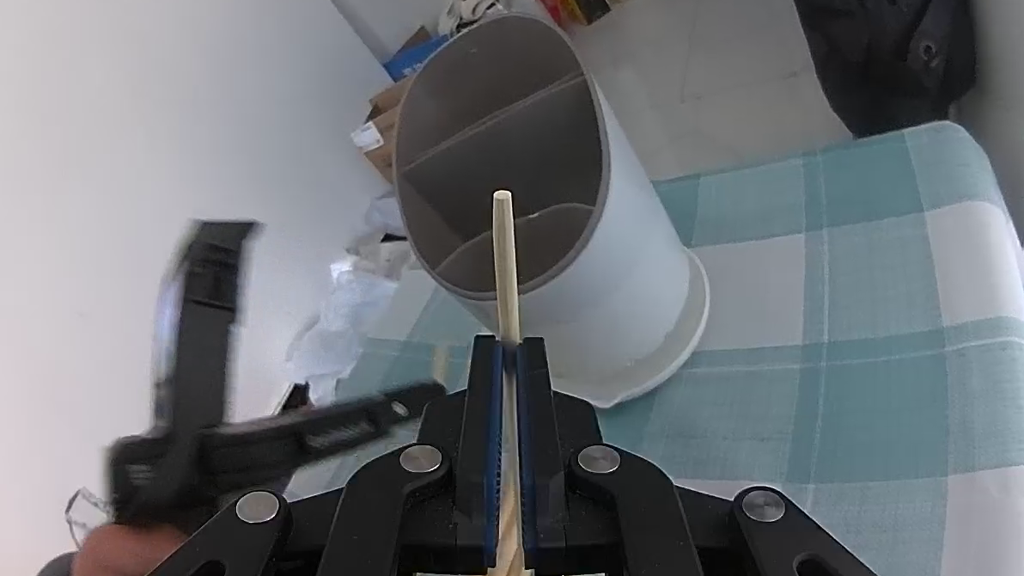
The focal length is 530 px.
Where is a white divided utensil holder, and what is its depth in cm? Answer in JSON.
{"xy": [625, 333], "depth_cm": 23.2}
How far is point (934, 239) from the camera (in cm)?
21.0
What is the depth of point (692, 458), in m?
0.215
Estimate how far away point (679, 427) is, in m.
0.231
